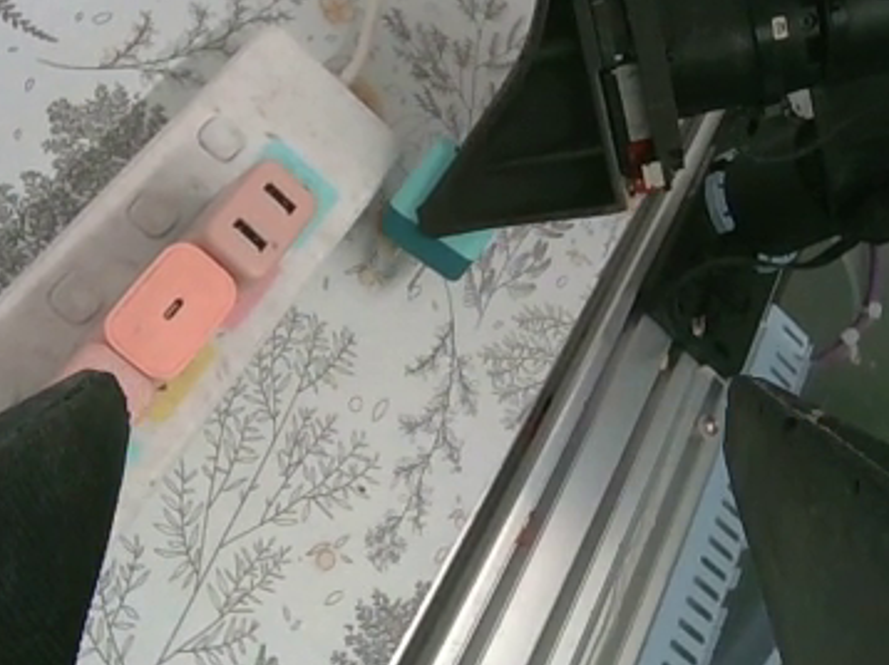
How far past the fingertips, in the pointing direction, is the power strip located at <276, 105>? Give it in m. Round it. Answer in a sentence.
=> Only counting the approach direction, the power strip located at <276, 105> is forward of the fingertip plane by 0.21 m.
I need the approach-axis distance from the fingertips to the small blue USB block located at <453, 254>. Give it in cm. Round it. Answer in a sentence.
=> The remaining forward travel before the fingers are even with the small blue USB block located at <453, 254> is 18 cm.
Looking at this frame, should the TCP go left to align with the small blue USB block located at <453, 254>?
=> No
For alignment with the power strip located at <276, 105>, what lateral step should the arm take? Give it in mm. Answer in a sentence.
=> The lateral move that lines the hand up with the power strip located at <276, 105> is 58 mm to the left.
